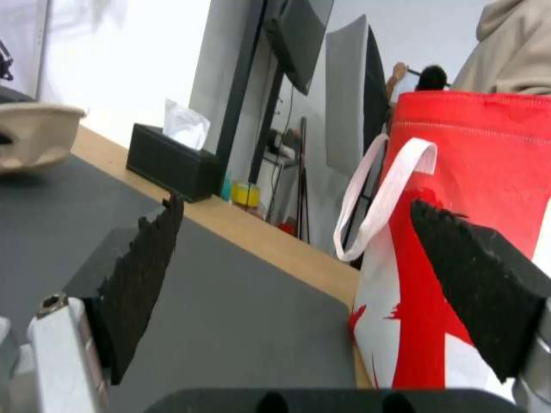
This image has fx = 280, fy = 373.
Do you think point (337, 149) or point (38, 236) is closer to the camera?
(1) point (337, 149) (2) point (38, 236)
2

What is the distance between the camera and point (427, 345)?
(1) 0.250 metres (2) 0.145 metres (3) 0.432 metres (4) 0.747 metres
1

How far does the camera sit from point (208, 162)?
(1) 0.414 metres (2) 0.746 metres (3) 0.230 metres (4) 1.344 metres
2

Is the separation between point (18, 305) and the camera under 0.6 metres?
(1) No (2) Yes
2

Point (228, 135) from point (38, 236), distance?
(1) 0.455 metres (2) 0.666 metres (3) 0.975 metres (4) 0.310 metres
2

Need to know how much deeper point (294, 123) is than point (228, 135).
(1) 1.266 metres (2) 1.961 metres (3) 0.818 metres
2

